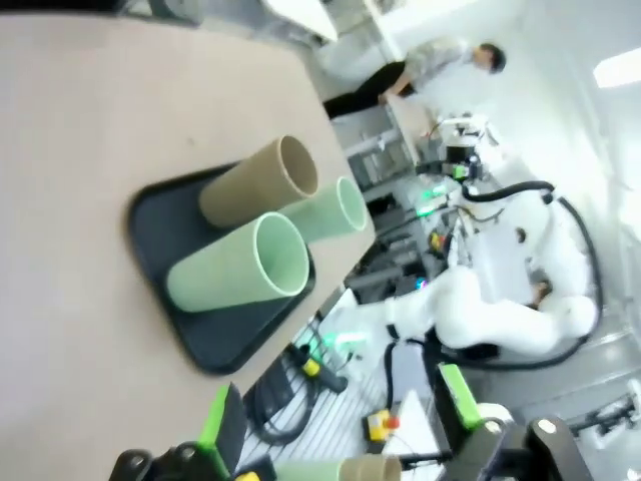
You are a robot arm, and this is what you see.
At a 200 millimeters opening, is the cup too wide for the gripper fingers?

No.

Tell me the move, in the camera's own directions (left/right, up/down, forward/back), that brings the cup at pixel (236,278) to where the tray at pixel (170,229) is.

114 millimeters left, then 52 millimeters up, then 104 millimeters forward.

